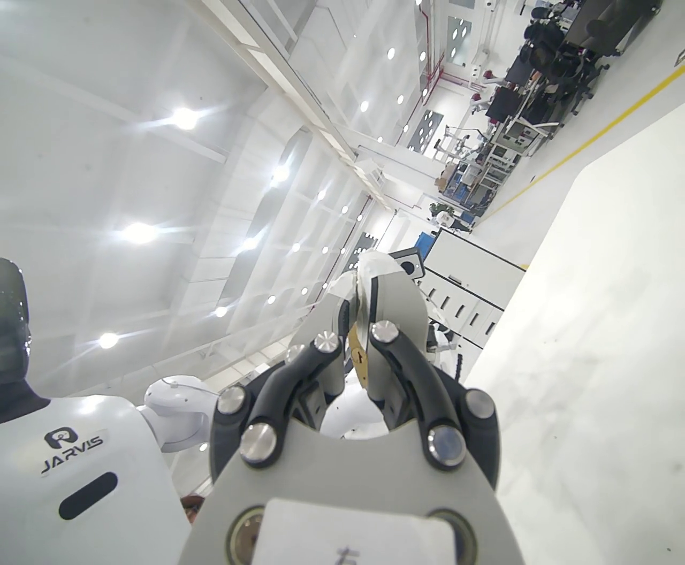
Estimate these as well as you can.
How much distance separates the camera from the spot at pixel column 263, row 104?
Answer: 3574 millimetres
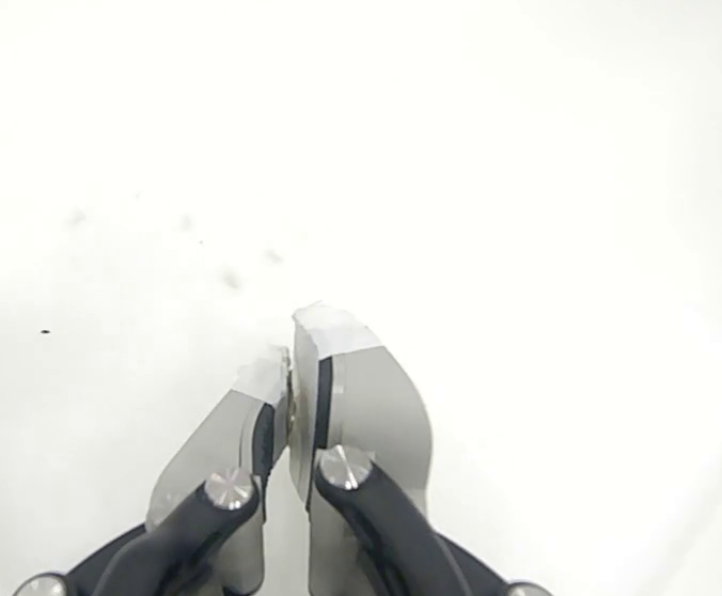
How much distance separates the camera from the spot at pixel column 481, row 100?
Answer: 251 millimetres
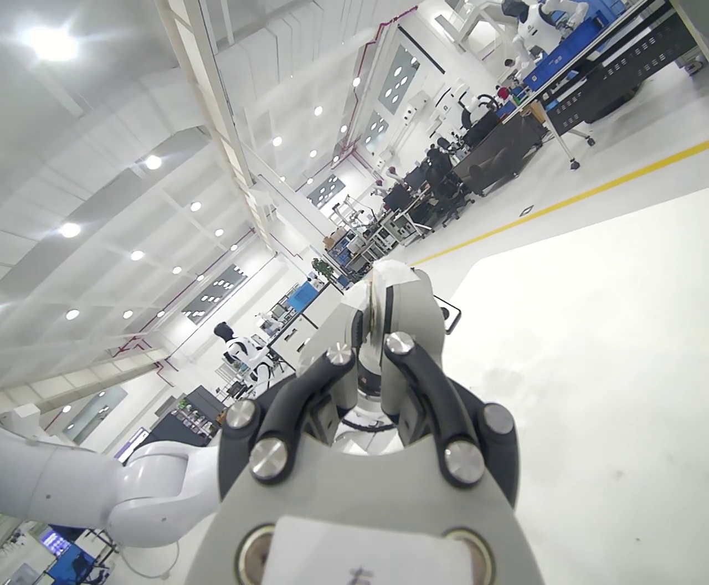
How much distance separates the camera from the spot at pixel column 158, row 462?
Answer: 411 millimetres
